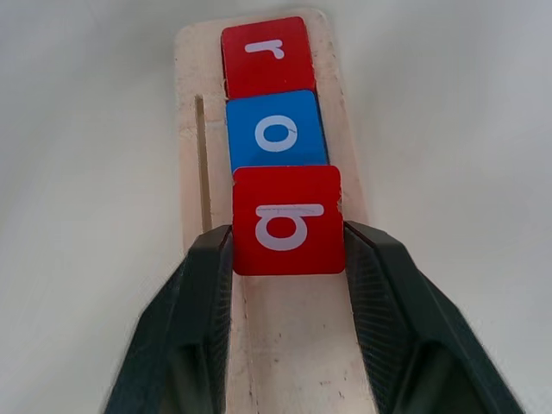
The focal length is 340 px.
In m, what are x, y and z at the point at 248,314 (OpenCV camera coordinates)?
(-0.007, 0.033, 0.104)

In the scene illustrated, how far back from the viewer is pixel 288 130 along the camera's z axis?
112 millimetres

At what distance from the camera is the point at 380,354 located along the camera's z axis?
0.070m

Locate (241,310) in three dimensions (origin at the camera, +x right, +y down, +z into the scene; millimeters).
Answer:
(-9, 31, 104)

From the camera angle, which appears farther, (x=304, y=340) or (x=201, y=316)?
(x=304, y=340)

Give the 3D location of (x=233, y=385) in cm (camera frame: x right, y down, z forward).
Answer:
(-1.1, 5.2, 9.8)

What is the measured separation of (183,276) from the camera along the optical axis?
0.229 feet

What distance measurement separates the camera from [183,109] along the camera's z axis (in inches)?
4.90

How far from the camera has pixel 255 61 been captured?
11.9 centimetres

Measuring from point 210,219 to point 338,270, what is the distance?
45mm

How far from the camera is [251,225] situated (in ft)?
0.315

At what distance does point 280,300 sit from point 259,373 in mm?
21

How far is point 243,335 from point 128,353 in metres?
0.047

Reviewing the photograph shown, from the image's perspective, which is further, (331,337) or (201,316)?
(331,337)

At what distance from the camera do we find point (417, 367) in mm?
61

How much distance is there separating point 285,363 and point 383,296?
0.148 ft

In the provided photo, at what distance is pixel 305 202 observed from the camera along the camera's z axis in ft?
0.314

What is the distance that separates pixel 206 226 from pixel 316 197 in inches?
1.53

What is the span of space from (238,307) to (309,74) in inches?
3.17

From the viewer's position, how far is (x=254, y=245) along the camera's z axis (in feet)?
0.311
